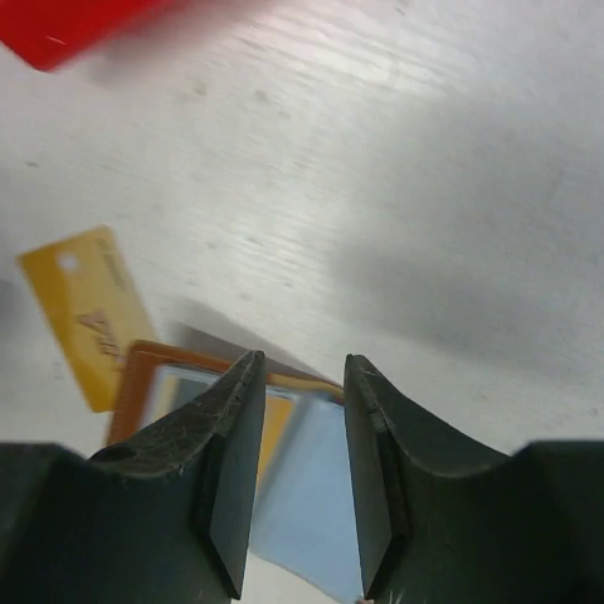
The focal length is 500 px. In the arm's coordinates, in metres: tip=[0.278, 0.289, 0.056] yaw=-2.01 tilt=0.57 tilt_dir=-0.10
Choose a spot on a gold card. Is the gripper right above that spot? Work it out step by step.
Gold card: at (79, 279)
Spot straight below the gripper: (333, 304)
Offset right in the picture ≈ -0.115 m
Offset up in the picture ≈ 0.003 m
Picture right, in the arm's axes = (cos(yaw), sin(yaw)) = (cos(-2.01), sin(-2.01)) = (-0.425, -0.905)
Picture up, in the arm's axes = (-sin(yaw), cos(yaw)) = (0.905, -0.425)
Move = offset right · picture right + offset up · picture up = -0.115 · (-0.425, -0.905) + 0.003 · (0.905, -0.425) = (0.052, 0.103) m
Goal = tip + move = (0.278, 0.289) + (0.052, 0.103) = (0.330, 0.392) m
Distance to move = √(0.052² + 0.103²) = 0.115 m
Lined up (within 0.02 m)? 0.115 ≥ 0.02, so no
